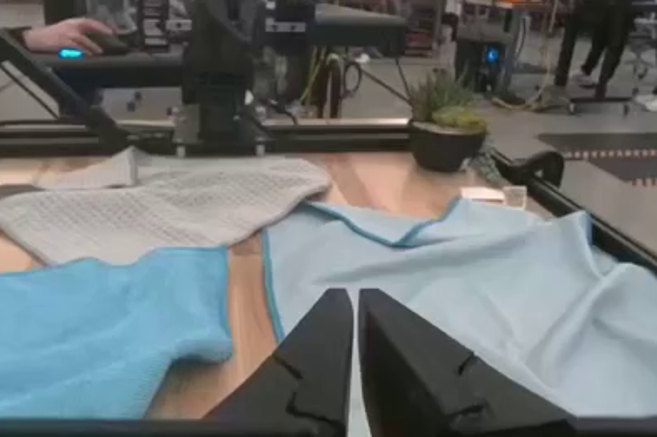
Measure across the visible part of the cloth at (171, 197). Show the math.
Actual span ≈ 34.5 cm
Opposite edges: (2, 228), (322, 171)
Span in pixels = √((322 − 2)² + (228 − 171)²) = 325 px
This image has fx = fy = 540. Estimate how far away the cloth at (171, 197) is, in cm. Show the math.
Depth = focal length × actual span / span in pixels = 540 × 34.5 / 325 = 57.3 cm
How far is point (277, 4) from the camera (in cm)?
57.6
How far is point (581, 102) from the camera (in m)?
4.74
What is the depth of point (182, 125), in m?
0.74
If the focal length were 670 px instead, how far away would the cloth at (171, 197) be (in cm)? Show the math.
Depth = focal length × actual span / span in pixels = 670 × 34.5 / 325 = 71.1 cm
